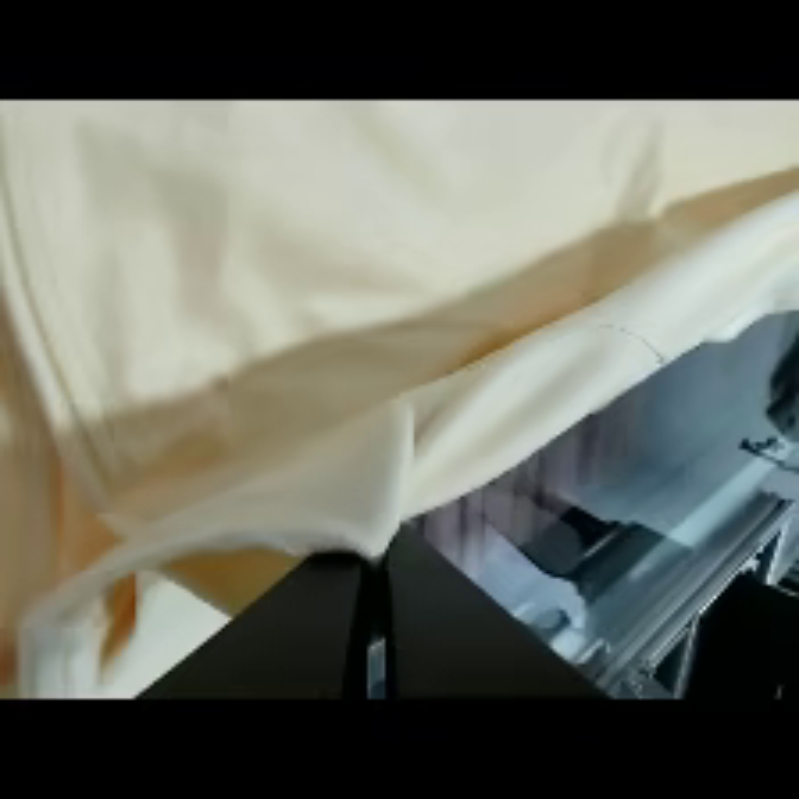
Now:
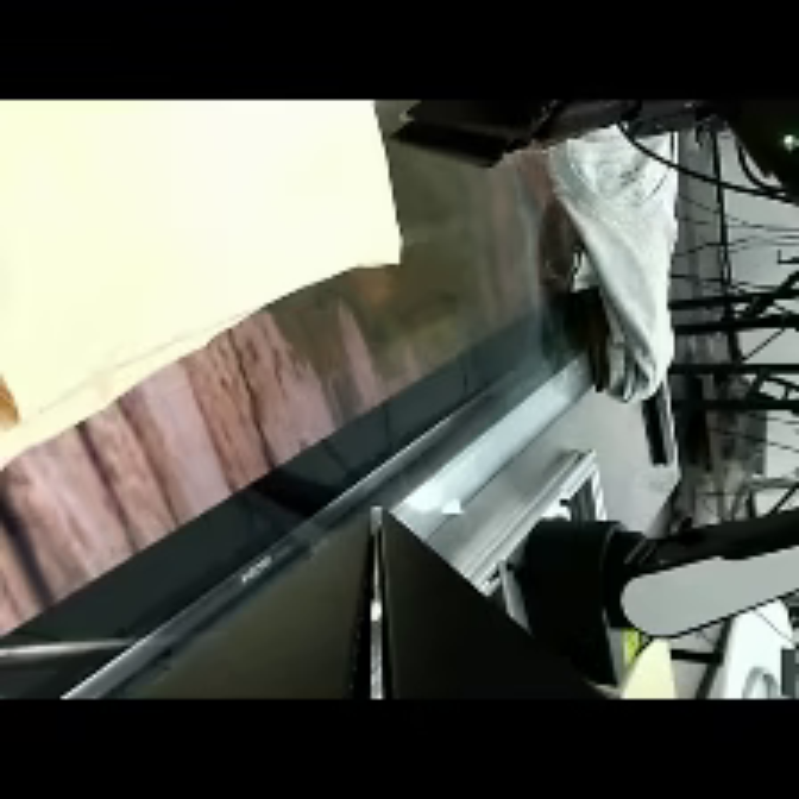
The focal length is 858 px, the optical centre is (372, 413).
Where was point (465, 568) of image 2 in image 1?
[660, 612]
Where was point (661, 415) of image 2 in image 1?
out of view
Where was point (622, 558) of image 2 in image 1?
out of view
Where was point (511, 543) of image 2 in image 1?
[706, 595]
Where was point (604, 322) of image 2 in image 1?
out of view
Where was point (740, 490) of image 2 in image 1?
out of view
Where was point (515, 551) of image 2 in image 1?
[707, 602]
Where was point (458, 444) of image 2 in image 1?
[697, 494]
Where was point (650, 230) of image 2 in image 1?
out of view
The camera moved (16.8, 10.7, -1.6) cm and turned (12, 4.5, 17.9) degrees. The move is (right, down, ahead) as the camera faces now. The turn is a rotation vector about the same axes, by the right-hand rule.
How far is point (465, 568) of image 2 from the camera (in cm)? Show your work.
Match in image 1: (660, 612)
Lens distortion: small
Corrected for the turn = (660, 612) rotated by (-12, -4.5, -17.9) degrees = (680, 708)
Shift in x = 680 - 465 = 215 px
Pixels from centre = 680 - 372 = 308 px
Depth = (focal length * move right - pixels from centre * move ahead) / shift = (858 * 16.8 - 308 * (-1.6)) / 215 = (14414.4 - (-492.8)) / 215 = 14907.2 / 215 = 69.3 cm
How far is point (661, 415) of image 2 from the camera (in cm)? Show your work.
Match in image 1: out of view, so can't triangulate
Depth by eye ~ 113.3 cm
